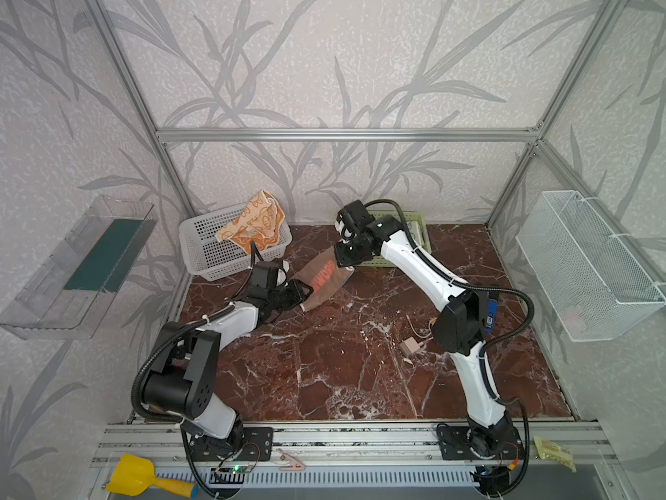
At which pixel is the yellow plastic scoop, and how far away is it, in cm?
(132, 475), 71.9 cm
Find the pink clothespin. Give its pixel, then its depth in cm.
(298, 466), 72.0 cm
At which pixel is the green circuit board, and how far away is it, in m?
(235, 469), 0.725 m
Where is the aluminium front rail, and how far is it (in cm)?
(292, 445), 77.1 cm
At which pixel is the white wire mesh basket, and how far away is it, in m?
(583, 287), 0.807 m
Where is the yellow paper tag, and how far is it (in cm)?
(547, 450), 73.5 cm
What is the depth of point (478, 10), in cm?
75.1
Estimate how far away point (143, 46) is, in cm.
79.6
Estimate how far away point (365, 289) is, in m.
1.063
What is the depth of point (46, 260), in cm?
62.3
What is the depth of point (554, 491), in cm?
70.6
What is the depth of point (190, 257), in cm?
102.8
